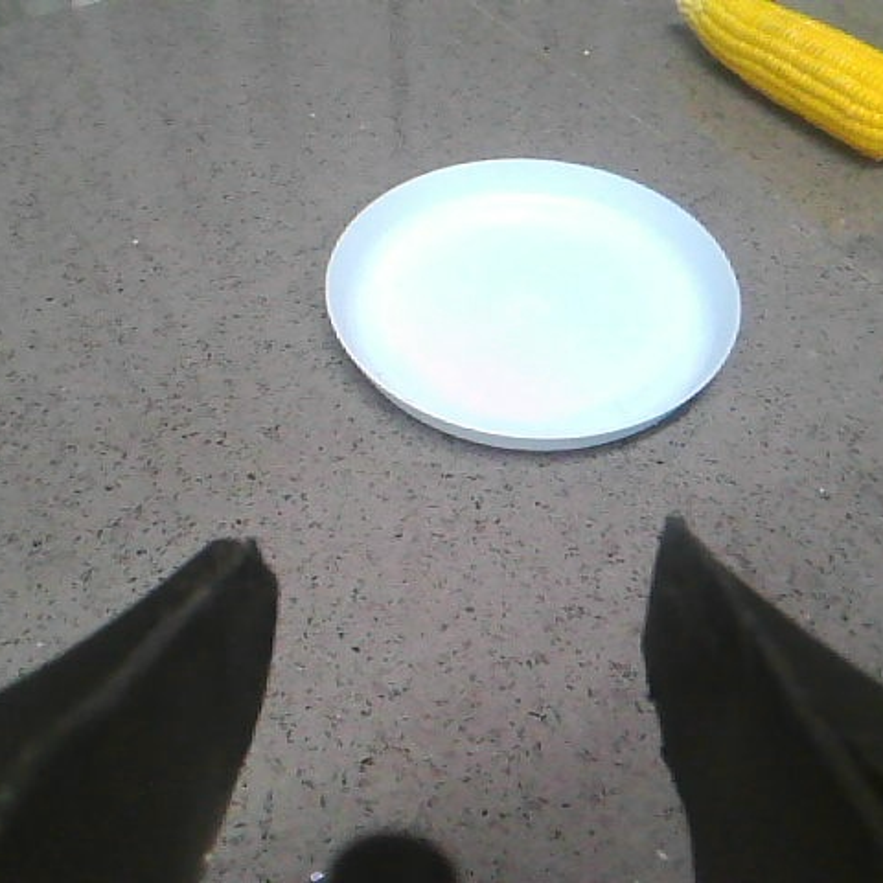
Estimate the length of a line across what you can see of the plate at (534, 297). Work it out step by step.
Physical size ≈ 17.9 cm
Edges: (326, 305), (740, 305)
Size in the image = 740 - 326 = 414 px
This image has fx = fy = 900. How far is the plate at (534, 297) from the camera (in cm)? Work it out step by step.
Distance = focal length * physical size / size in the image = 900 * 17.9 / 414 = 38.9 cm
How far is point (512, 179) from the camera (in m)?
0.460
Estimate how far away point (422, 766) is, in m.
0.279
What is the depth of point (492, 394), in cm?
37.5
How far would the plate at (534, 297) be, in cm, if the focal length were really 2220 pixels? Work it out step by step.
Distance = focal length * physical size / size in the image = 2220 * 17.9 / 414 = 96.0 cm
